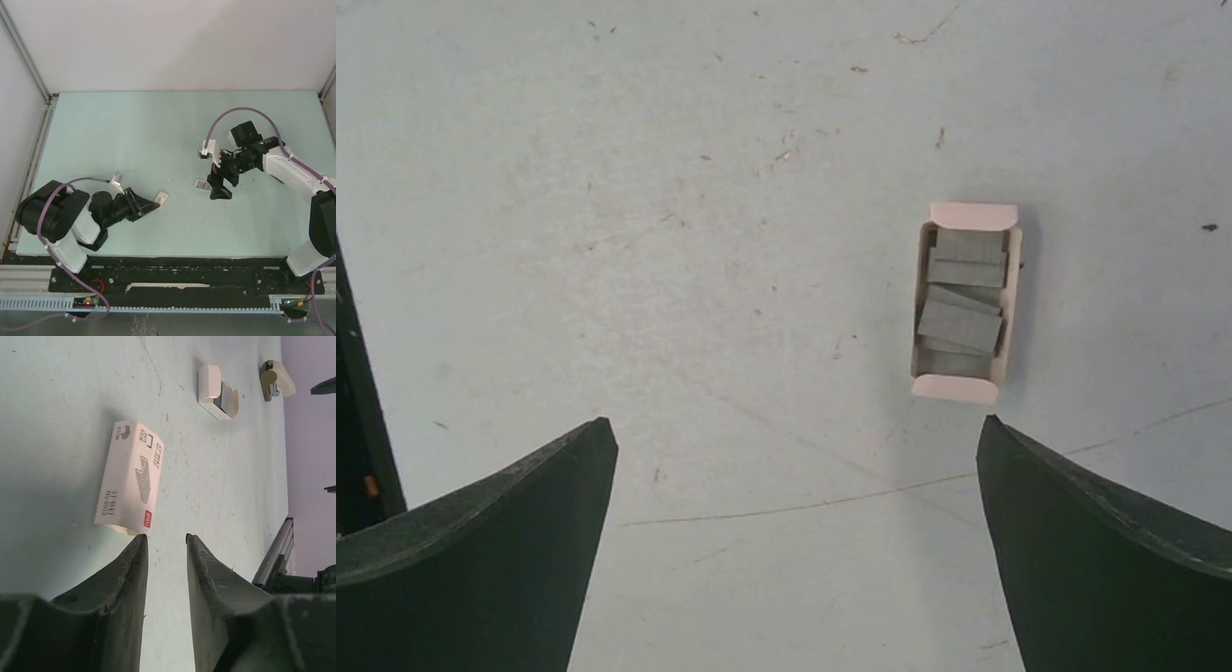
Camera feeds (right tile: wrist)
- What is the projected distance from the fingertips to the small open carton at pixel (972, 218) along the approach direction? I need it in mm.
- The small open carton at pixel (972, 218): 89 mm.
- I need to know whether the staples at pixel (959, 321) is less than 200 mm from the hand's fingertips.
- yes
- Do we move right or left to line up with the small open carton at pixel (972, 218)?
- The answer is right.
